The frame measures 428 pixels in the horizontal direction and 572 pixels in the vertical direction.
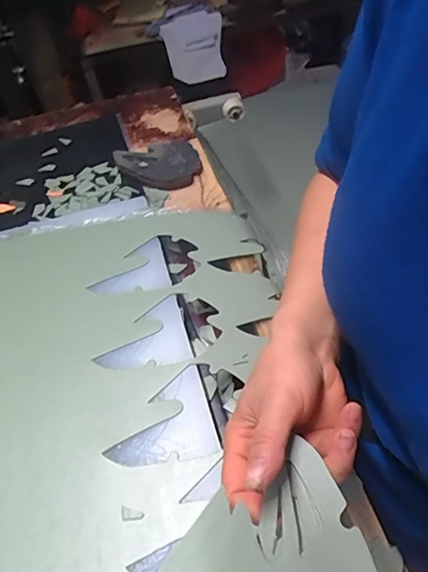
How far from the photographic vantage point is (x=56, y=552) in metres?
0.347

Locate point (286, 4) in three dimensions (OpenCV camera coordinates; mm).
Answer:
(246, -949, 1555)

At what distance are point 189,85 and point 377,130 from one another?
51.10 inches

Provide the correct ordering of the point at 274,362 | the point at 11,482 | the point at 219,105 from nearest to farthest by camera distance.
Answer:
the point at 274,362
the point at 11,482
the point at 219,105

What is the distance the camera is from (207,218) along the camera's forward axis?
0.598 m

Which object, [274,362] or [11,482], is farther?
[11,482]

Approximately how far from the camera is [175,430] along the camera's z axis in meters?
0.406

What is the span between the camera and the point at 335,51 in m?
2.120

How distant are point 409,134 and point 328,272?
3.68 inches

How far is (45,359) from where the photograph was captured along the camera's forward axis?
1.518 feet

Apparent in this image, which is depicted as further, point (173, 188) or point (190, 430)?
point (173, 188)

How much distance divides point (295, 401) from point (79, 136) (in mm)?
666

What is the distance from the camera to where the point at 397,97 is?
24.9 cm

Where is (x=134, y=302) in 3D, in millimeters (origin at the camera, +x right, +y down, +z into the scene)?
(-87, 18, 502)

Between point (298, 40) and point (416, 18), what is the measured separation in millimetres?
2499

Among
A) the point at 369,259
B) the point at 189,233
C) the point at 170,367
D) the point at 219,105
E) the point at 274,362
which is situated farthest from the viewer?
the point at 219,105

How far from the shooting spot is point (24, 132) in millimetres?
820

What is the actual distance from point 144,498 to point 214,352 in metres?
0.145

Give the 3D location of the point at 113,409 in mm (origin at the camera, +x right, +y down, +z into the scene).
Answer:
(-91, 112, 419)

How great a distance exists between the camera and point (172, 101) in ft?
2.834

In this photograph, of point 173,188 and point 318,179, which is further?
point 173,188

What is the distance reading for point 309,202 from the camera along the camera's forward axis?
1.354 feet

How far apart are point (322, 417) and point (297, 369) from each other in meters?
0.042
